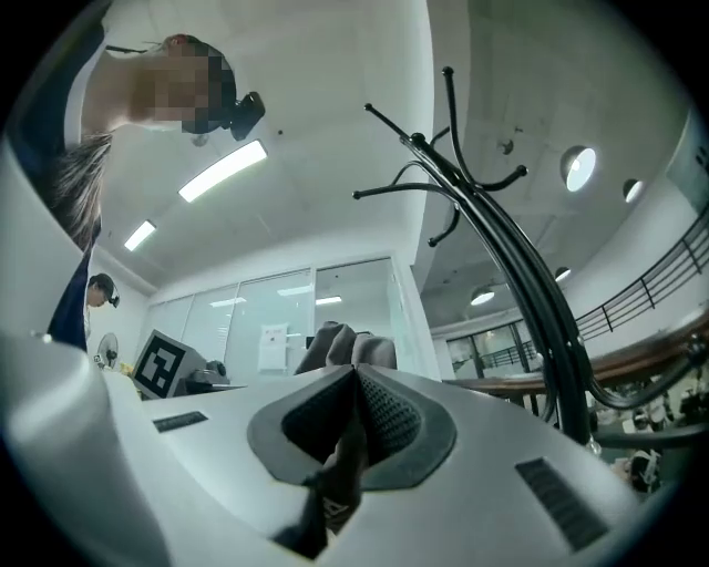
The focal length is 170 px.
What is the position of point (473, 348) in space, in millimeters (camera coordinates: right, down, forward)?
(3436, 1895, 4097)

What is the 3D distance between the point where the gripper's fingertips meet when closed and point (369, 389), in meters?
0.026

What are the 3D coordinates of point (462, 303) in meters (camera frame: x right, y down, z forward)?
(2.917, 0.567, 4.089)

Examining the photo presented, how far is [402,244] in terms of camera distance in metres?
1.873

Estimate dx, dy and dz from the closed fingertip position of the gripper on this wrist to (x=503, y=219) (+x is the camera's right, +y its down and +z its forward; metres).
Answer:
(0.203, -0.137, 0.064)

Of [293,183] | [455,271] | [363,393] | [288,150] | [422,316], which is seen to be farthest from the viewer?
[455,271]

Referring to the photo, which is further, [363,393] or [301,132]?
[301,132]

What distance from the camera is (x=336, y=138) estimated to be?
1672 millimetres

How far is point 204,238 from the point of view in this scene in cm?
256.0

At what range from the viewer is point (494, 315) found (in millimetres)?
3854

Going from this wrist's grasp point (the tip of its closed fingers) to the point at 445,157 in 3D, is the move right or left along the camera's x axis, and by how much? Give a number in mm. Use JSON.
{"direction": "right", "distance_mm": 553}

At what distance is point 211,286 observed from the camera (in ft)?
6.991

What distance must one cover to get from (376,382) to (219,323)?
97.41 inches

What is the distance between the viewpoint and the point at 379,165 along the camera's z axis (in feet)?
6.416

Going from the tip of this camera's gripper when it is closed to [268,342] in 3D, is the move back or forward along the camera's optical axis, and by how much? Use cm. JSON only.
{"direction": "forward", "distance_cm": 145.7}

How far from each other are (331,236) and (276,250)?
82.6 cm

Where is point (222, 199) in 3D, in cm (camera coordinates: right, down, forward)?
(-209.7, -131.4, 206.3)

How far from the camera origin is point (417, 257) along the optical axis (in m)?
1.603

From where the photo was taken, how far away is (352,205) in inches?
89.38

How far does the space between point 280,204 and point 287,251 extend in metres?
0.842

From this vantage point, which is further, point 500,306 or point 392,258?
point 500,306

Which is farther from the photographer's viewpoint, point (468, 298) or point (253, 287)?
point (468, 298)

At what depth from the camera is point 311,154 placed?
5.923 ft

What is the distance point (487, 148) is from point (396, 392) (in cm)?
277.3

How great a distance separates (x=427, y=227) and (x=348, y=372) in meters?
1.419

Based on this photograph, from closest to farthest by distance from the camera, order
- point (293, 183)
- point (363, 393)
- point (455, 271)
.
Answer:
point (363, 393), point (293, 183), point (455, 271)

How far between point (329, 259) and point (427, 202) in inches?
48.40
